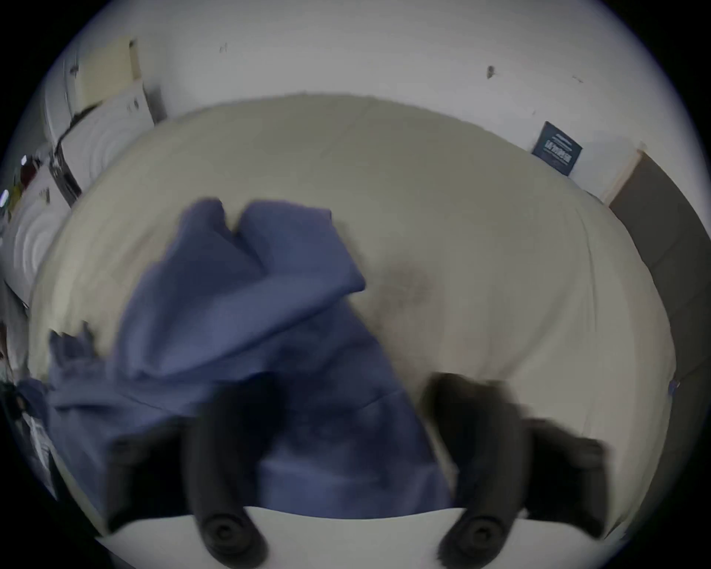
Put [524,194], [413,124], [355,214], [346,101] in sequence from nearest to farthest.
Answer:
[355,214] → [524,194] → [413,124] → [346,101]

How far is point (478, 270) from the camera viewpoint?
14.5cm

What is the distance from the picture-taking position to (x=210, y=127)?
1.153 ft

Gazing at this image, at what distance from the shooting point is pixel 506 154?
317 millimetres

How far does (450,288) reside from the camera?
0.137 metres

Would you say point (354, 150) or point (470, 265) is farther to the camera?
point (354, 150)

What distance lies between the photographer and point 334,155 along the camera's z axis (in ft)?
0.725

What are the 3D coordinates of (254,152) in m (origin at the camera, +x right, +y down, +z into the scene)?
(-0.139, -0.183, 0.232)

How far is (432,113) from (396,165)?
1.413ft

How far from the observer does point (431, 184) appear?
197 millimetres

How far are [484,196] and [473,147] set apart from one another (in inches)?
7.31

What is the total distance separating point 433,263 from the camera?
145mm

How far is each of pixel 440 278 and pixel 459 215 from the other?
78 millimetres

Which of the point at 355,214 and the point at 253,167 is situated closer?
the point at 355,214

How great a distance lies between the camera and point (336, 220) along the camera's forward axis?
6.37 inches

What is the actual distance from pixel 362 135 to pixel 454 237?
0.223m

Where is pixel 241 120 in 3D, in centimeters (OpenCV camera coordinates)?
(-26.9, -38.5, 34.6)

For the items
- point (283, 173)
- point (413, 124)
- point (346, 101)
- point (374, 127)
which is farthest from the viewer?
point (346, 101)

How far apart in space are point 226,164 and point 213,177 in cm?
3.2

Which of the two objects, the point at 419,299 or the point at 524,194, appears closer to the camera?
the point at 419,299

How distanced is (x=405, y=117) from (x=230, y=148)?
357mm

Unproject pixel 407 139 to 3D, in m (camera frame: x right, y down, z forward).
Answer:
(0.079, -0.225, 0.269)

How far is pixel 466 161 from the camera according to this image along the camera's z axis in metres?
0.245
